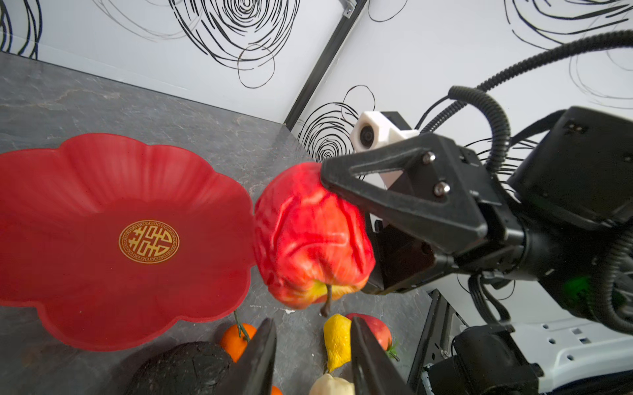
- To reach the red flower-shaped fruit bowl at [126, 226], which way would the red apple at [313, 246] need to slide across the image, right or left?
= left
- Judging by depth from the camera, is the red apple at [313, 246] closer or farther than the gold emblem at [148, 240]?
= closer
- Judging by depth from the camera, is the red apple at [313, 246] farther or closer than the red flower-shaped fruit bowl at [126, 226]?
= closer
- Does the red apple at [313, 246] measure more than 0.99 in in width?
= yes
- relative to the gold emblem at [148, 240], is the red apple at [313, 246] left or right in the picture?
= right
